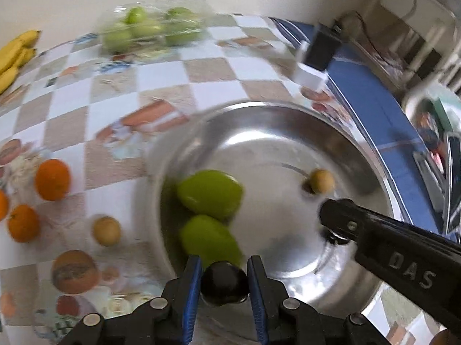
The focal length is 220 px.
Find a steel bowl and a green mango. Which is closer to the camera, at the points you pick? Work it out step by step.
Steel bowl: at (269, 146), depth ≈ 22.8 cm
Green mango: at (213, 193), depth ≈ 17.0 cm
Compare the depths: 17.0 < 22.8
Closer: green mango
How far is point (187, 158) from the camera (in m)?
0.192
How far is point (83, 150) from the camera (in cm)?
20.2
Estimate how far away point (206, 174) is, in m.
0.177
